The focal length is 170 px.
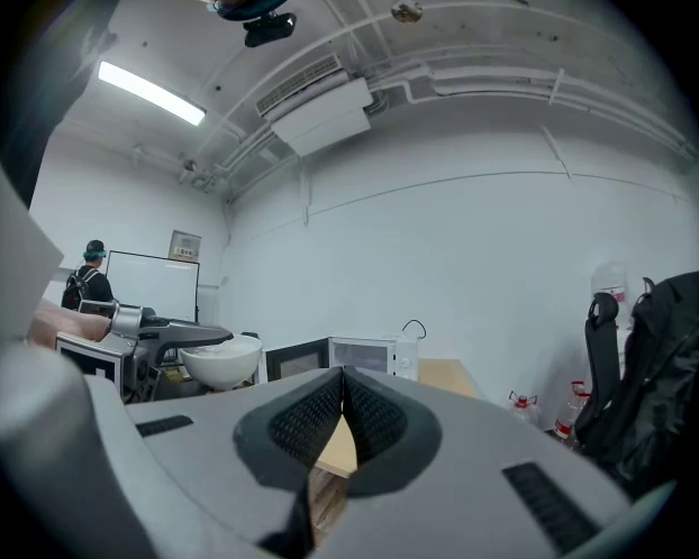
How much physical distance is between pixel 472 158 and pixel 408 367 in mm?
1674

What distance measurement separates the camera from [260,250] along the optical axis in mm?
1983

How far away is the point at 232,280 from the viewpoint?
7.183ft

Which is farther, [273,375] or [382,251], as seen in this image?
[382,251]

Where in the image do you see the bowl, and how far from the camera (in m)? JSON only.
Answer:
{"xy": [219, 360], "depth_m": 0.132}

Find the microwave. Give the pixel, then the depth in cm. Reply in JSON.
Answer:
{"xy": [369, 356], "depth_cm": 73.7}

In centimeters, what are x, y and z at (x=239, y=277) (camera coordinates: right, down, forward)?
(-151.5, -2.5, 210.0)

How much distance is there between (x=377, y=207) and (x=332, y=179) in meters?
0.678

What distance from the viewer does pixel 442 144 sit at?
3.969ft

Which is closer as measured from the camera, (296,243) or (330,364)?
(330,364)

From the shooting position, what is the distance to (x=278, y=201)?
199.5 centimetres

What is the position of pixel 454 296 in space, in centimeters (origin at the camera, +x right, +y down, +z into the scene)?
(72.1, 11.9, 105.8)

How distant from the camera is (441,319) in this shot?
107.4cm

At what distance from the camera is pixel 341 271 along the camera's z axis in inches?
57.16

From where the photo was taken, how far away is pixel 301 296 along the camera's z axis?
1592 mm

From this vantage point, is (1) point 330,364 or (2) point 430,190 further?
(2) point 430,190

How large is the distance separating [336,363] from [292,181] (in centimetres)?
214.7

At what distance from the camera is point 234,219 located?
8.085ft

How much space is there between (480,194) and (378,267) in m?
1.003
